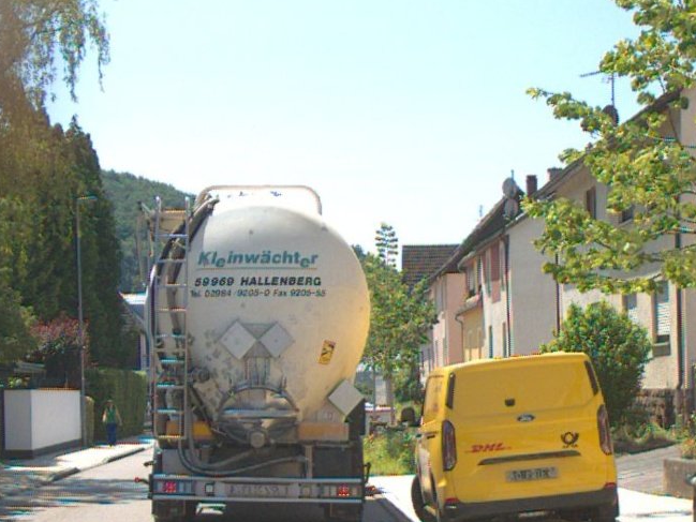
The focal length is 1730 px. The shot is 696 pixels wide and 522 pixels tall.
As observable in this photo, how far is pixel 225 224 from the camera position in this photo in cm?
1859

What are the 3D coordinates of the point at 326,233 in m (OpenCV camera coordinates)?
(-0.24, -0.29, 18.74)

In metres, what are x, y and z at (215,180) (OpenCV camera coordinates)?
(-1.47, -0.84, 19.13)

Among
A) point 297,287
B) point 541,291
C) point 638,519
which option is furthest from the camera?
point 541,291

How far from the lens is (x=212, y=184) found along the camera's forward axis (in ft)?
62.9

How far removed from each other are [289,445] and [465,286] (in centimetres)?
5713

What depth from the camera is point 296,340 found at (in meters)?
18.2

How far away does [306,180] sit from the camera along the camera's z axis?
63.0 ft

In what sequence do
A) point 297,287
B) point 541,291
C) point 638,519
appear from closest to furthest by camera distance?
point 297,287 → point 638,519 → point 541,291

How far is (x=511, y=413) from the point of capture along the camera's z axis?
18481 millimetres

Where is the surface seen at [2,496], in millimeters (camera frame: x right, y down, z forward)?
(-5997, 3904, 29714)

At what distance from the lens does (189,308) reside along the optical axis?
18.5 meters

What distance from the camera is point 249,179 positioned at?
1927 cm

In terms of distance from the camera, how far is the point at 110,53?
133 feet

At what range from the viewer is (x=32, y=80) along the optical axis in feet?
131

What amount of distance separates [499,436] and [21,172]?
22.1 meters

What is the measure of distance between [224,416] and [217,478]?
2.23 ft

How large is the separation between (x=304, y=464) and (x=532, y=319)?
4373 centimetres

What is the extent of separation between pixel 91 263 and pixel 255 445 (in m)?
55.7

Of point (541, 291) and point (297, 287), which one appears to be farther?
point (541, 291)

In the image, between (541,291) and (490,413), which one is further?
(541,291)

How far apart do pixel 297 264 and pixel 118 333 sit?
59.4 meters
